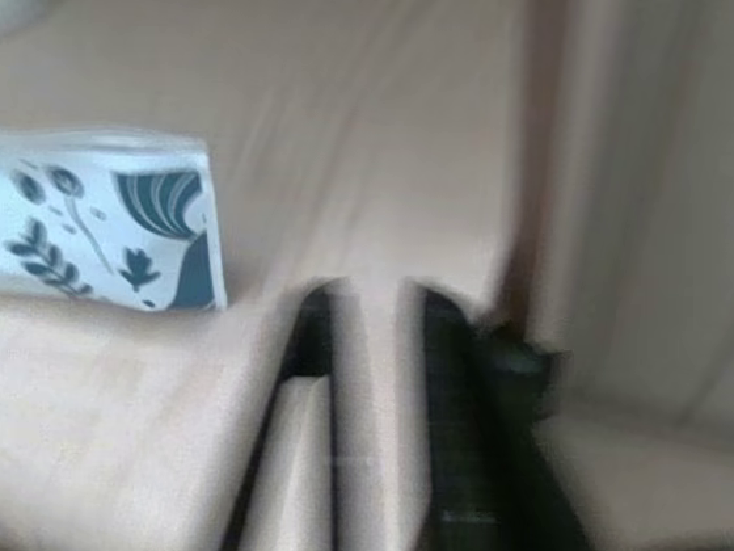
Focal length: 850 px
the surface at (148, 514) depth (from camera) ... 0.341 m
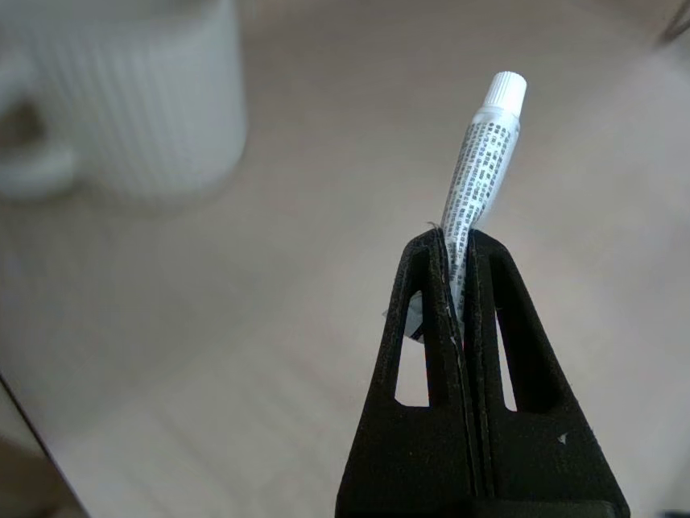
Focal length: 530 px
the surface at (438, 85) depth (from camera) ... 0.343 m
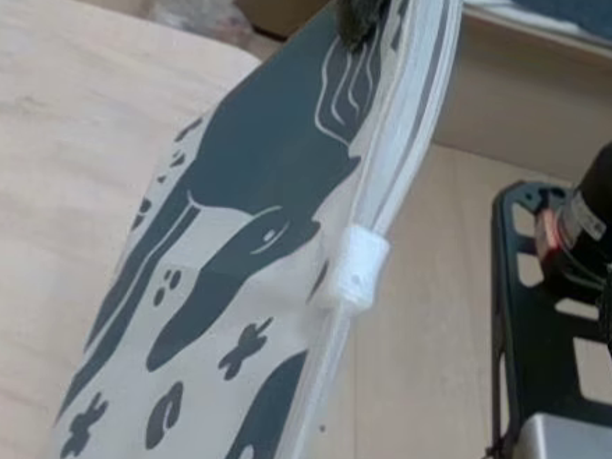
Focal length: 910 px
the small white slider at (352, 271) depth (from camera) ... 0.134 m
